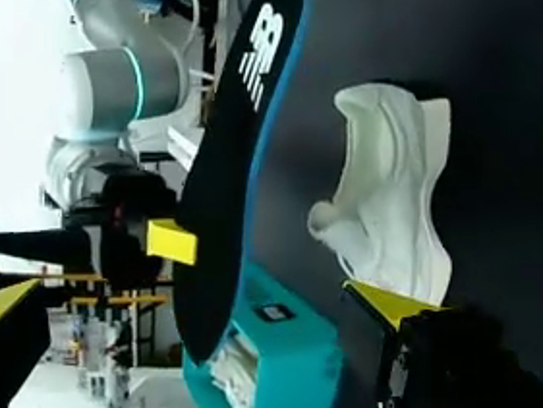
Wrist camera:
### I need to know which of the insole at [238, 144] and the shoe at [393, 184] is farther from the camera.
The shoe.

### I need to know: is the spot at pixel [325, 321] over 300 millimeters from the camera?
Yep.

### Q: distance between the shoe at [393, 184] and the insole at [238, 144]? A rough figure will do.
Approximately 202 millimeters.

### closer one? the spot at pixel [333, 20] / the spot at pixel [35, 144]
The spot at pixel [333, 20].

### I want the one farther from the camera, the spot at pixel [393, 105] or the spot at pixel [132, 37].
The spot at pixel [132, 37].

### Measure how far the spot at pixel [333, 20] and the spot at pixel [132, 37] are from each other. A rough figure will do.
Approximately 307 millimeters.

